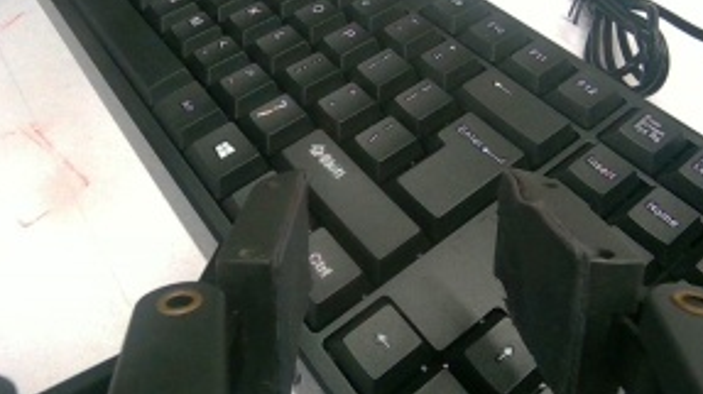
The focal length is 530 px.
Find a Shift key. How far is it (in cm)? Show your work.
Position in the image: (373, 228)
Opposite edges: (326, 224), (374, 182)
Size in the image = √((374 − 326)² + (224 − 182)²) = 64 px
Real size ≈ 1.7 cm
Distance = focal length × real size ÷ size in the image = 530 × 1.7 ÷ 64 = 14.1 cm
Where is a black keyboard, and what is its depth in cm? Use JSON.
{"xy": [295, 52], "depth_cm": 18.0}
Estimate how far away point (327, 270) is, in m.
0.130
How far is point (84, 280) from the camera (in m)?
0.152
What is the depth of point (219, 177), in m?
0.149
